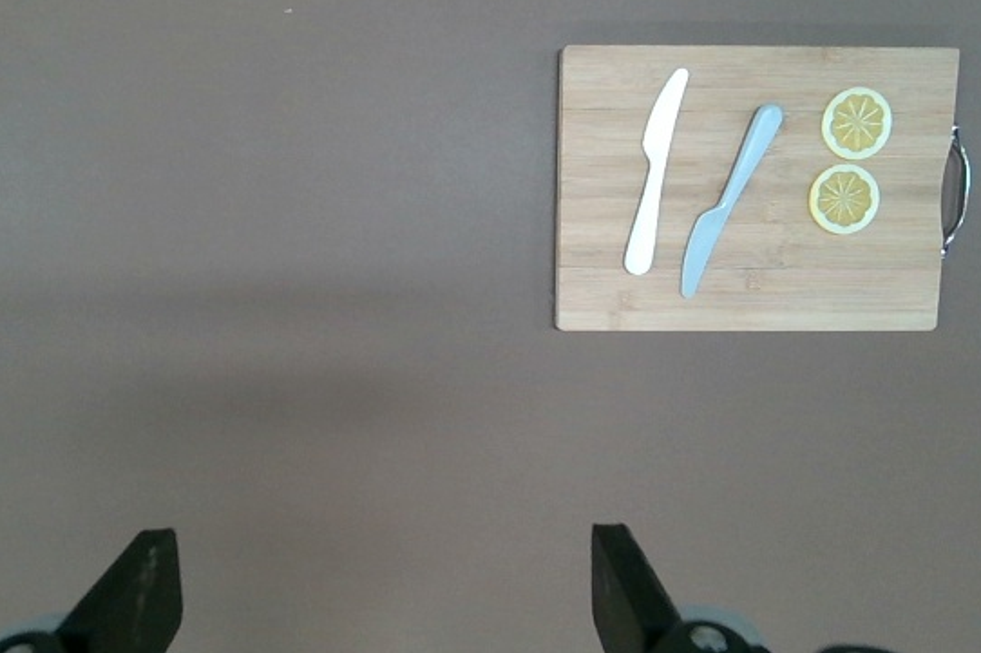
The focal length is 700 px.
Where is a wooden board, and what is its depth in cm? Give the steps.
Position in the image: (779, 272)
Edge pixels: (559, 187), (941, 190)
Size in pixels = √((941 - 559)² + (190 - 187)²) = 382 px
True size ≈ 32.3 cm
Depth = focal length × true size / size in pixels = 700 × 32.3 / 382 = 59.2 cm
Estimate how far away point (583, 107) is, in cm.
57.8
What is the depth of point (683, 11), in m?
0.584
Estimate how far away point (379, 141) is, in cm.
59.6
